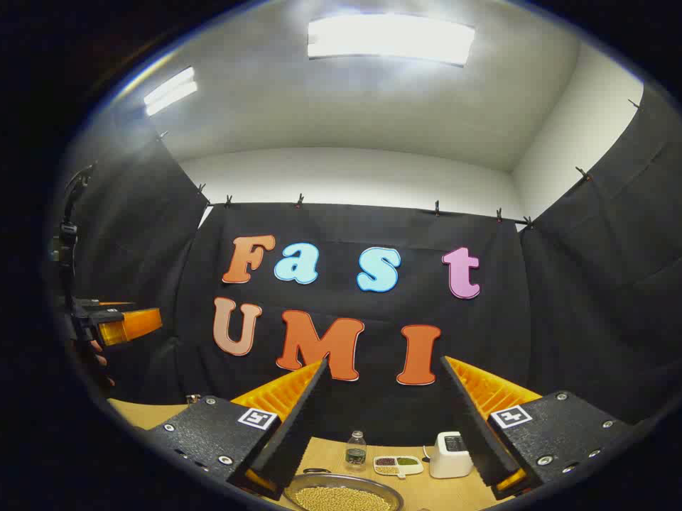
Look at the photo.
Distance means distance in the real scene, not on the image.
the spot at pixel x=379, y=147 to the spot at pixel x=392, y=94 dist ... 0.85m
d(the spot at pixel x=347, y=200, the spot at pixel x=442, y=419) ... 2.07m
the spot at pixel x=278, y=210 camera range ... 1.46m
